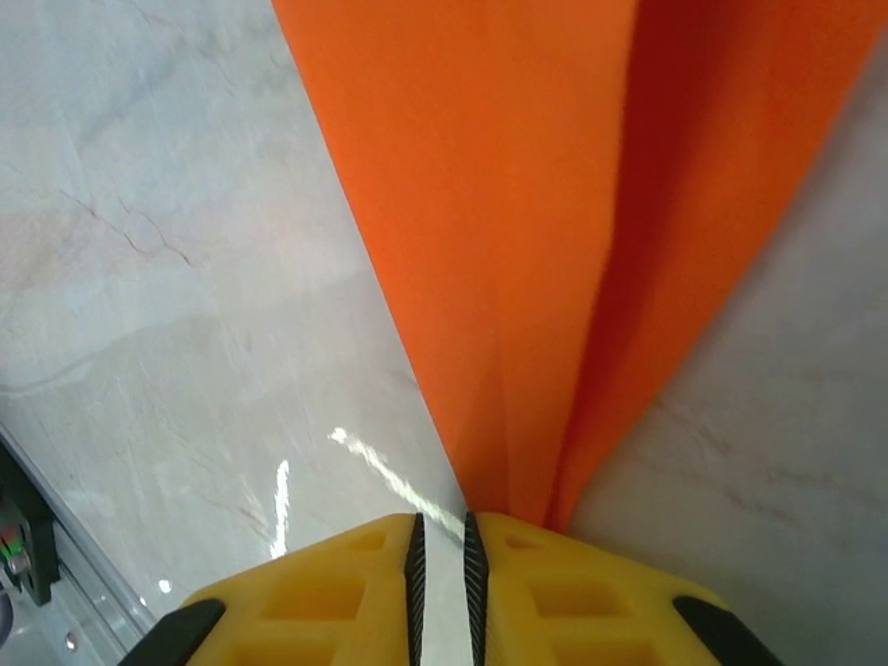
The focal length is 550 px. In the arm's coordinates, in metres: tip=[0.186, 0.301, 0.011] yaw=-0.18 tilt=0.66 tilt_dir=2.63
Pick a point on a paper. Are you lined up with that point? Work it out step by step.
Paper: at (529, 208)
Where the gripper would land if lowered vertically: (461, 527)
Gap right in the picture ≈ 0.012 m
Gap up in the picture ≈ 0.055 m
Picture right, in the arm's axes = (cos(yaw), sin(yaw)) = (cos(-0.18), sin(-0.18)) = (0.984, -0.179)
Picture up, in the arm's axes = (-sin(yaw), cos(yaw)) = (0.179, 0.984)
Move = gap right × picture right + gap up × picture up = 0.012 × (0.984, -0.179) + 0.055 × (0.179, 0.984) = (0.022, 0.052) m
Goal = tip + move = (0.186, 0.301) + (0.022, 0.052) = (0.208, 0.353) m
Distance to move = √(0.022² + 0.052²) = 0.056 m
Lined up (within 0.02 m)? 0.056 ≥ 0.02, so no
